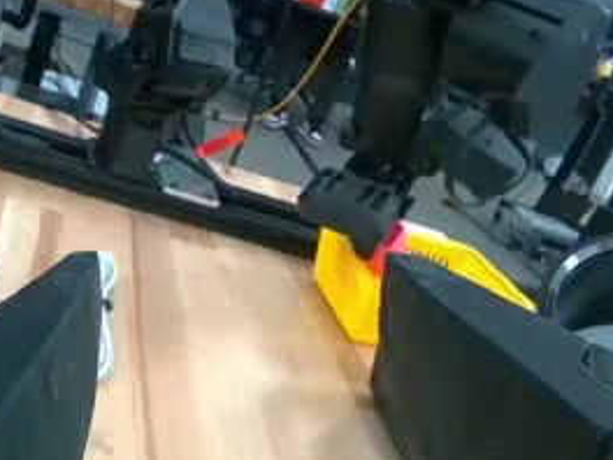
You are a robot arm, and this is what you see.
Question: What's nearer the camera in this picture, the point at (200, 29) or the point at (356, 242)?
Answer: The point at (356, 242)

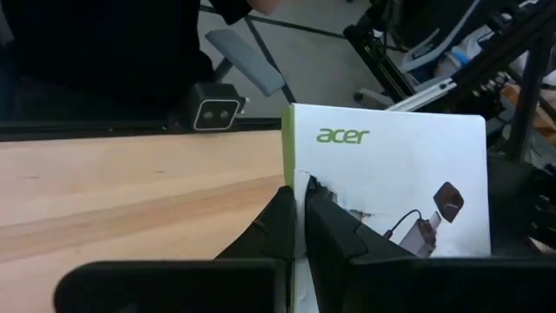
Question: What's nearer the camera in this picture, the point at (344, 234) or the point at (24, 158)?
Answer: The point at (344, 234)

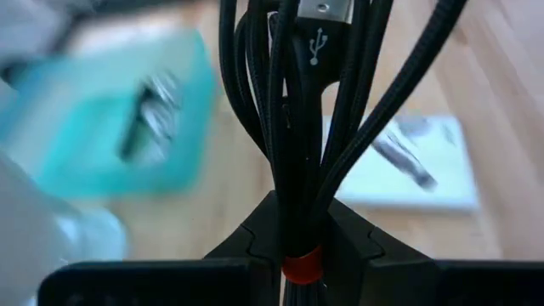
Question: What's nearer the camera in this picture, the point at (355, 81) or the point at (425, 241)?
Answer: The point at (355, 81)

